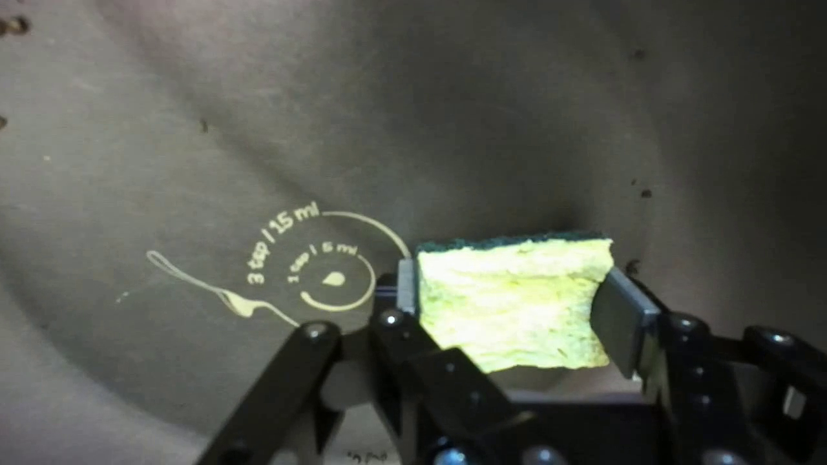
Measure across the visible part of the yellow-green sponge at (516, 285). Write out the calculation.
True size ≈ 4.4 cm
Endpoints: (514, 240), (520, 366)
Apparent size = √((520 − 514)² + (366 − 240)²) = 126 px
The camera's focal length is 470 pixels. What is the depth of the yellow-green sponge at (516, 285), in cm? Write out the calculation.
Distance = focal length × true size / apparent size = 470 × 4.4 / 126 = 16.4 cm
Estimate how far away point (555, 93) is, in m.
0.137
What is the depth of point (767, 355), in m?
0.111
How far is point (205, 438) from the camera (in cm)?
21.4
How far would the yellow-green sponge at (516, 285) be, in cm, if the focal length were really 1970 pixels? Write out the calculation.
Distance = focal length × true size / apparent size = 1970 × 4.4 / 126 = 68.8 cm
